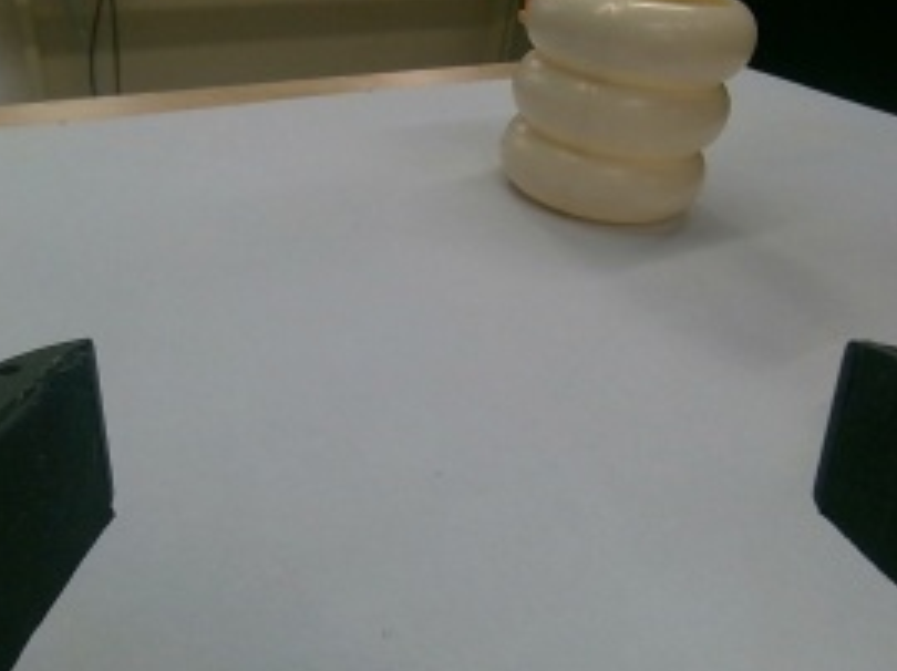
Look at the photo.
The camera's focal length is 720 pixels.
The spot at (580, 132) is 4 centimetres above the tabletop.
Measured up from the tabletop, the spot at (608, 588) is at 0 centimetres.
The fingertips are 8 centimetres off the tabletop.
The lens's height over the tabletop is 15 centimetres.
